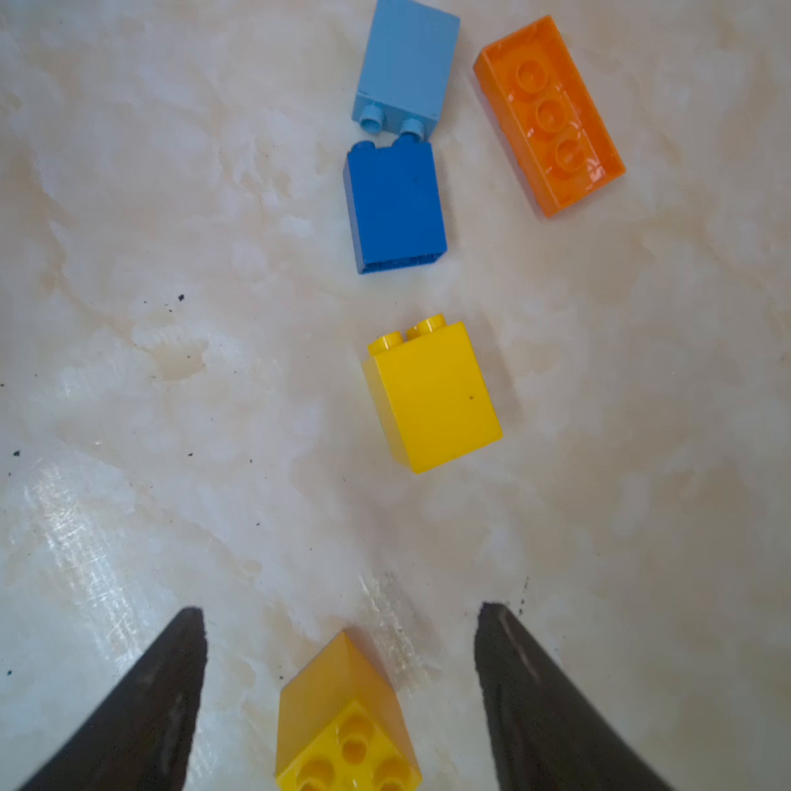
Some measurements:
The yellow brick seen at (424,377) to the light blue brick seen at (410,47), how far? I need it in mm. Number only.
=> 116
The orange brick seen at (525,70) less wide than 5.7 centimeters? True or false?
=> True.
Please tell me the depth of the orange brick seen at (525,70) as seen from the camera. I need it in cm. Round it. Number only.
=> 18
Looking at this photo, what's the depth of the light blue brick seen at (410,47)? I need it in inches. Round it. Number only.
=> 6
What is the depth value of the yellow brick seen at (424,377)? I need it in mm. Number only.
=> 147
